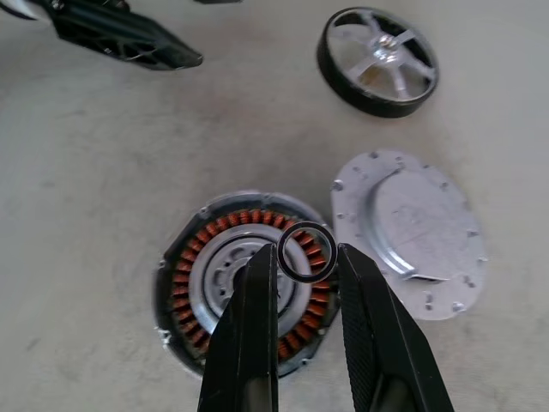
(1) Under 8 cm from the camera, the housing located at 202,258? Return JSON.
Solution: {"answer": false}
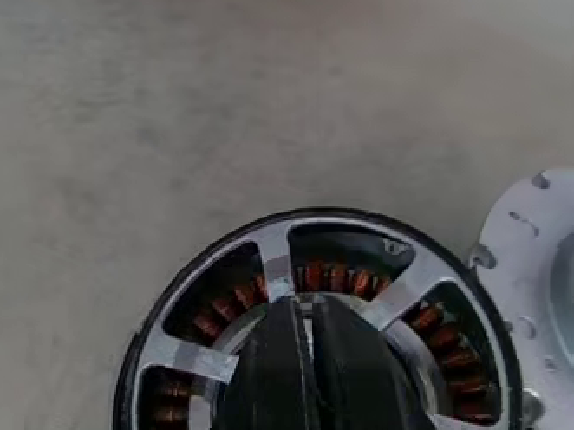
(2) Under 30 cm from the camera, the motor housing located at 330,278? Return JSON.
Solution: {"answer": true}
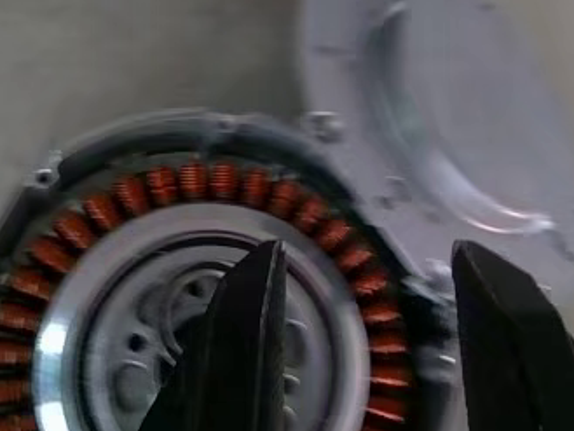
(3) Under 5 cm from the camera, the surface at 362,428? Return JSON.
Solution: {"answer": false}
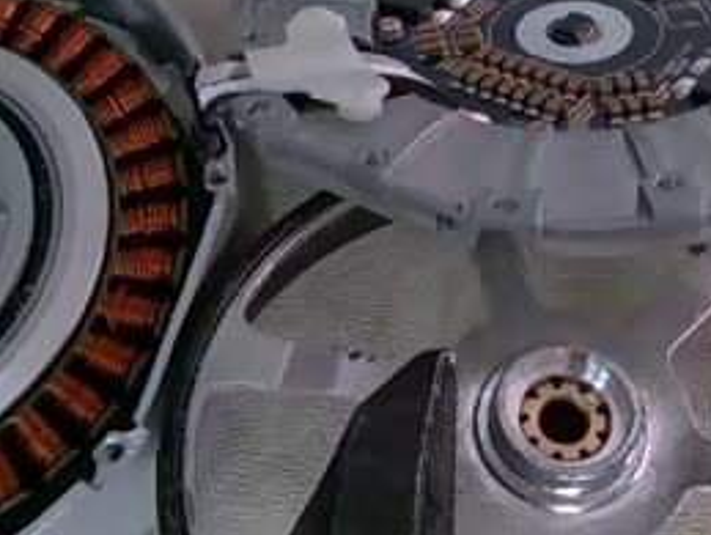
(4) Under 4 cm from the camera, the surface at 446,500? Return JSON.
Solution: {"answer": false}
